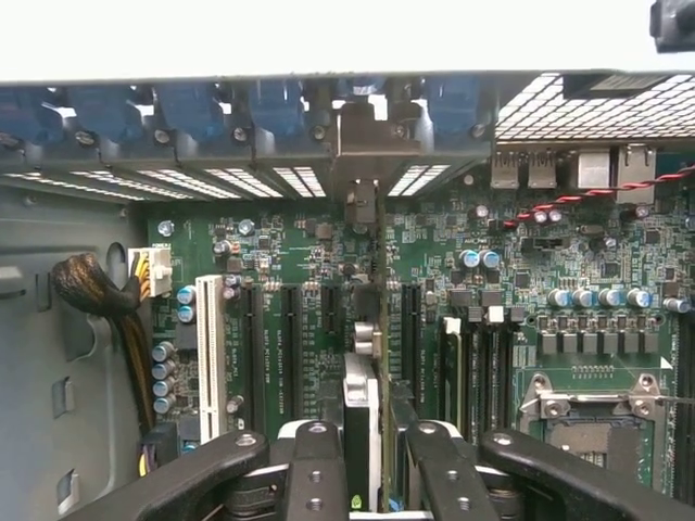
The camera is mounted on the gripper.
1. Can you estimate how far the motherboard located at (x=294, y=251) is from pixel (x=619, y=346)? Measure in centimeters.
Roughly 17.3 cm.
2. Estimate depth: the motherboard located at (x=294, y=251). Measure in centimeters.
About 22.0 cm from the camera.
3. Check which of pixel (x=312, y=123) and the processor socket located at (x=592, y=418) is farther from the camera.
Looks like the processor socket located at (x=592, y=418).
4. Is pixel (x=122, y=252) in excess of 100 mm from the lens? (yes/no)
Yes.
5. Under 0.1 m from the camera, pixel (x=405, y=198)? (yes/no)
No.
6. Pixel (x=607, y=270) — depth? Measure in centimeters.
That's 21.8 cm.
